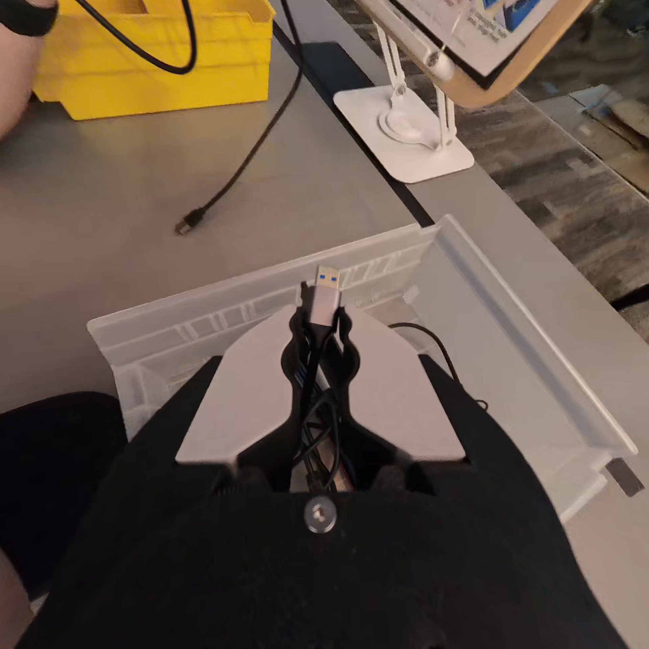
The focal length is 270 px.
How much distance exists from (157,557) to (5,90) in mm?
422

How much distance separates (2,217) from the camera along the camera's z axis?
0.938ft

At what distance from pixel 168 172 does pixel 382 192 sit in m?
0.283

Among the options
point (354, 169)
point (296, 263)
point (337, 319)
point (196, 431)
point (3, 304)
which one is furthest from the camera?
point (354, 169)

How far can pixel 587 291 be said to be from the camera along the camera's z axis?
369 mm

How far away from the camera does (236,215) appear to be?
0.333 metres

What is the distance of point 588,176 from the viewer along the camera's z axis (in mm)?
1811

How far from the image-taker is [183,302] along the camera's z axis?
6.85 inches

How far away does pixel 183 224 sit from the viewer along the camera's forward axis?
311mm

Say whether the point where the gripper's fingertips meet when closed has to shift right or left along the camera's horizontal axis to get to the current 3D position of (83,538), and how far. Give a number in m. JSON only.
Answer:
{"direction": "left", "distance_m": 0.043}

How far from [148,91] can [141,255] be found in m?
0.244

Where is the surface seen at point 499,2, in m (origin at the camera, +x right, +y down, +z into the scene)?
(0.152, -0.280, 0.237)

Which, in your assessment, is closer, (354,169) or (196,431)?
(196,431)

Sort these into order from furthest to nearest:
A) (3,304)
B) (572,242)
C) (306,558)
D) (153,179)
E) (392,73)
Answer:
(572,242), (392,73), (153,179), (3,304), (306,558)

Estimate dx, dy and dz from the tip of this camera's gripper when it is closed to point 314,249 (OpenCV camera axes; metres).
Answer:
(-0.010, -0.084, 0.185)

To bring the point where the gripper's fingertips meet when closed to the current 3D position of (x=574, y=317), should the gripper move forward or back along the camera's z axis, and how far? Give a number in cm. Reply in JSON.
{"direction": "forward", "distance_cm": 20.3}

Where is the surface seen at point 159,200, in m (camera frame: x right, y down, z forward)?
(-0.197, -0.147, 0.324)

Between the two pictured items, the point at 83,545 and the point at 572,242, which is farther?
the point at 572,242

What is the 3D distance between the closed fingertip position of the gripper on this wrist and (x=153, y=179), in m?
0.331

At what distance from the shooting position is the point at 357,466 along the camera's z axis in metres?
0.078

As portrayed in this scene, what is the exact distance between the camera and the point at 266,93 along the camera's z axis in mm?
420

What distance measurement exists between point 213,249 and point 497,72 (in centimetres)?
32.4

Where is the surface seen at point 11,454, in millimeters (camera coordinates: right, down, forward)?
(-222, 92, 194)

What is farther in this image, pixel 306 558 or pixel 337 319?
pixel 337 319

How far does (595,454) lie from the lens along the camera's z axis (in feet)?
0.611

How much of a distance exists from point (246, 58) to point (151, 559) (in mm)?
521

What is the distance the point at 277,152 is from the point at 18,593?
483 mm
